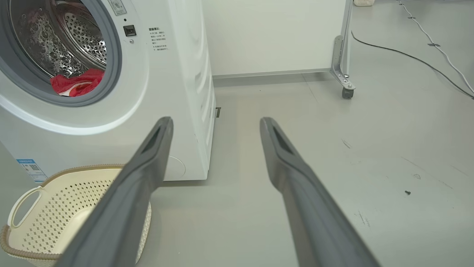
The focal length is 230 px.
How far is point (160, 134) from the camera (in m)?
0.10
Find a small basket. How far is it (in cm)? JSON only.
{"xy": [35, 240], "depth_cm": 50.5}
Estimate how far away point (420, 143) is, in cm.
70.8
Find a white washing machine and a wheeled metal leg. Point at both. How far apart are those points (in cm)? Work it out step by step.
White washing machine: at (49, 8), depth ≈ 75.0 cm
Wheeled metal leg: at (337, 73), depth ≈ 104.6 cm
Difference in the image plane ≈ 114.8 cm
Depth difference = 104.6 - 75.0 = 29.6 cm
Total distance = sqrt(difference in the image plane^2 + depth difference^2) = sqrt(114.8^2 + 29.6^2) = 118.6 cm
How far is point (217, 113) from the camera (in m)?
1.02
